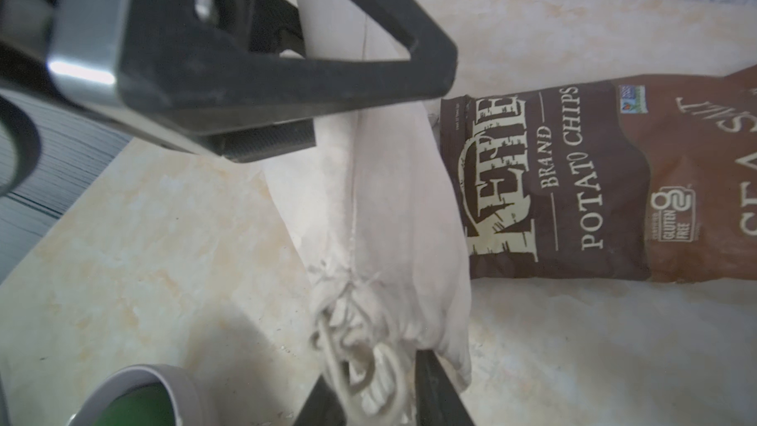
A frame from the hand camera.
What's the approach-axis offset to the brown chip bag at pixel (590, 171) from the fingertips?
Roughly 113 mm ahead of the tips.
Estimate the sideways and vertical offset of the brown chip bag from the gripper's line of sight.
138 mm right and 18 mm up, roughly.
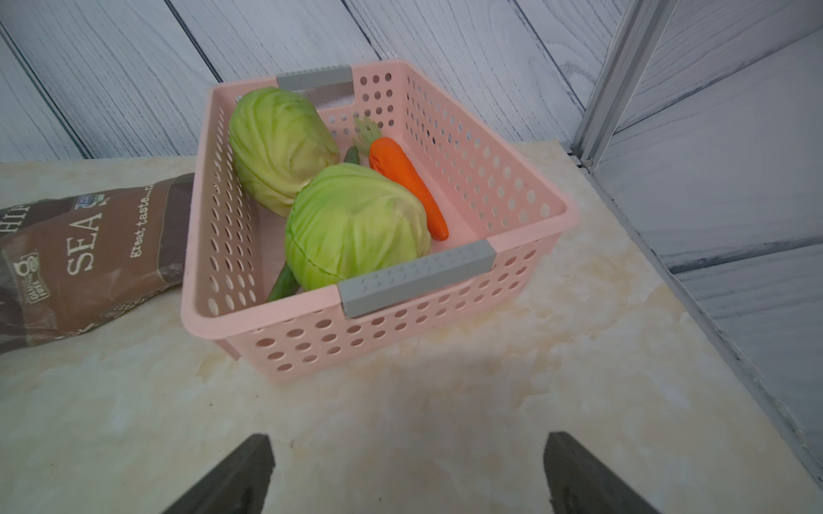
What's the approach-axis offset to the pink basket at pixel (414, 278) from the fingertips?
Roughly 55 mm ahead of the tips.
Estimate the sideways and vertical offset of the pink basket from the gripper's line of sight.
2 mm right and 27 mm up, roughly.
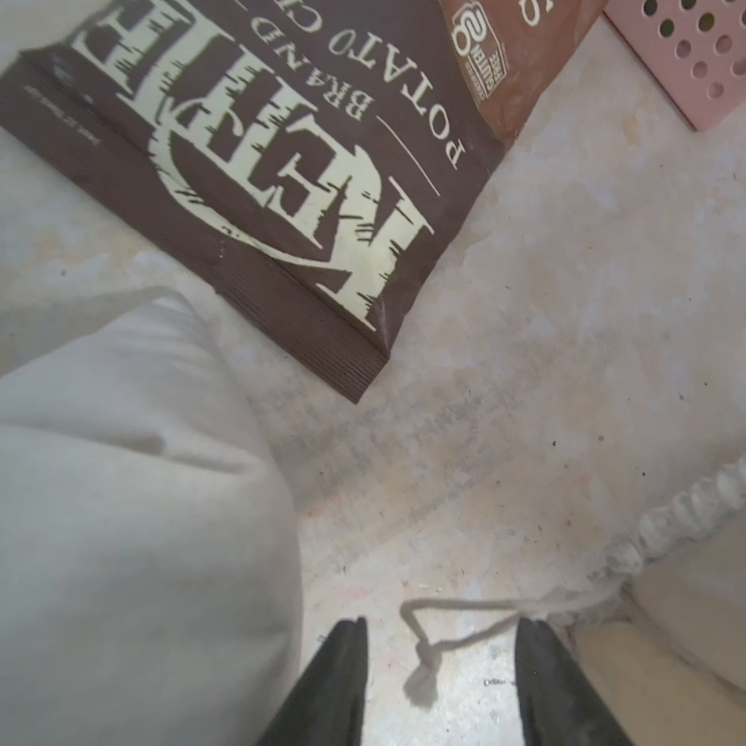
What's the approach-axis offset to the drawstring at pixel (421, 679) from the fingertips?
Roughly 41 mm ahead of the tips.
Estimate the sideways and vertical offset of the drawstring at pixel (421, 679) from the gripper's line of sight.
3 mm left and 87 mm down, roughly.
